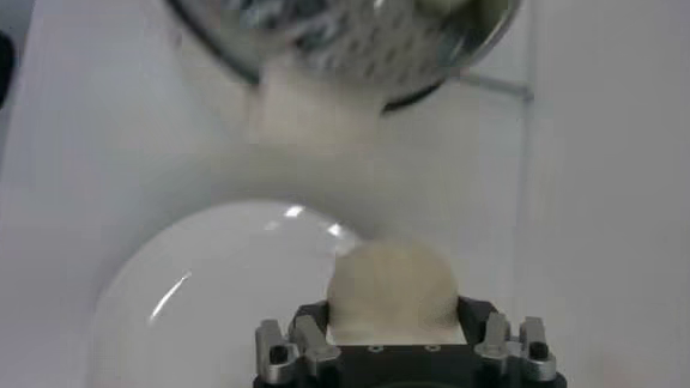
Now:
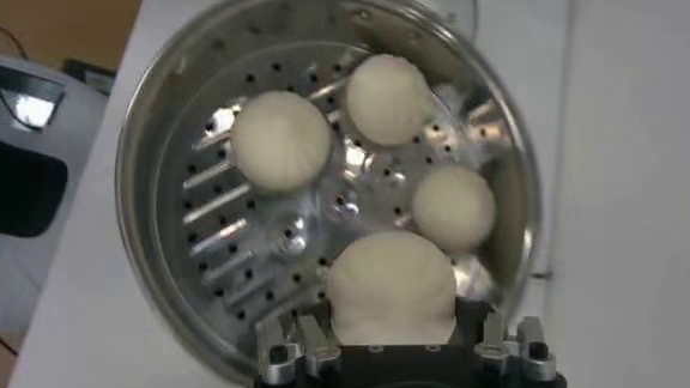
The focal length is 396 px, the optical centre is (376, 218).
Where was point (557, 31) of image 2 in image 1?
out of view
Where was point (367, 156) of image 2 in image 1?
out of view
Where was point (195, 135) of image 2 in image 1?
out of view
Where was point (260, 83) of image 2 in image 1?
out of view
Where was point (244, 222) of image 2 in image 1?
out of view
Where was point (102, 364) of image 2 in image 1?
[102, 145]
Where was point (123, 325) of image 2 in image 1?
[119, 107]
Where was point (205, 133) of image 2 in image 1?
out of view
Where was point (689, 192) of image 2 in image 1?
out of view
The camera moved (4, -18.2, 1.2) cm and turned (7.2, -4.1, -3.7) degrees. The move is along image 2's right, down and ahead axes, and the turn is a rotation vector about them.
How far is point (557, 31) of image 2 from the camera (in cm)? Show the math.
In image 1: out of view, so can't triangulate
Depth by eye ≈ 65.2 cm
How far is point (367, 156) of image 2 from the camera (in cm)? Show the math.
In image 1: out of view, so can't triangulate
Depth by eye ≈ 33.6 cm
